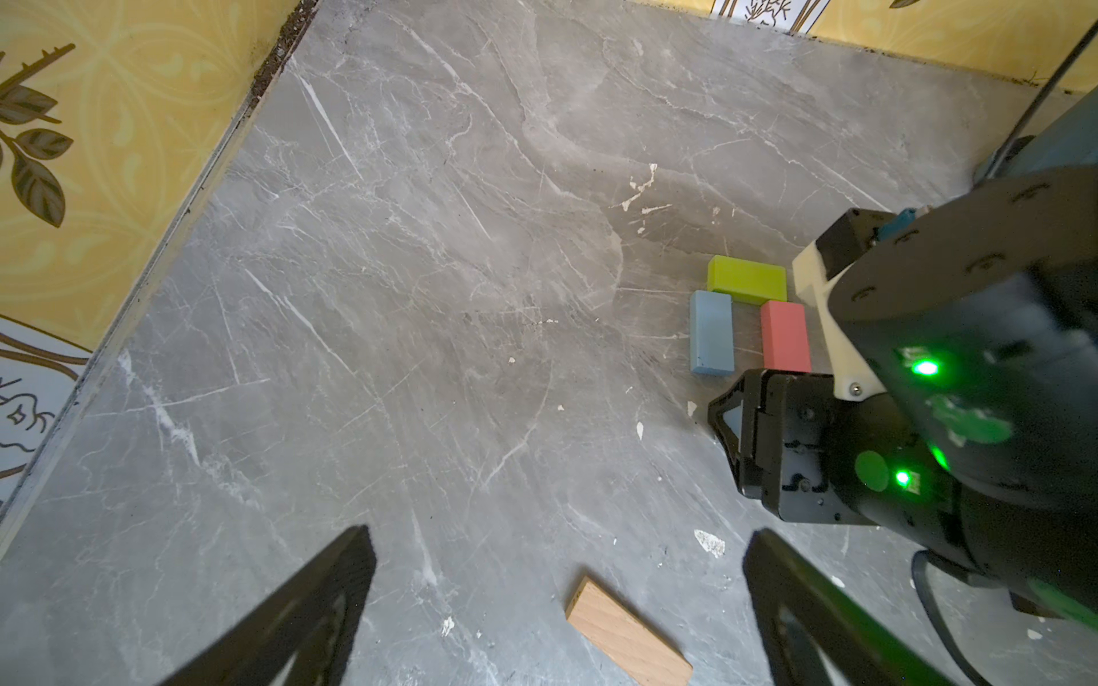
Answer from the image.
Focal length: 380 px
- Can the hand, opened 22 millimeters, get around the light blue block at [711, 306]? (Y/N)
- N
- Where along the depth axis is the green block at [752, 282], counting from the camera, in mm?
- The green block at [752, 282] sits about 313 millimeters away.
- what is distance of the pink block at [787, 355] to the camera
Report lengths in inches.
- Maybe 11.5 inches.
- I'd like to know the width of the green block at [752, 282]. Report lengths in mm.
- Just about 33 millimeters.
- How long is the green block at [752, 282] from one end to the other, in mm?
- Roughly 64 millimeters.
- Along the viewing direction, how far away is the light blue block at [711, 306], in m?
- It's 0.302 meters away.
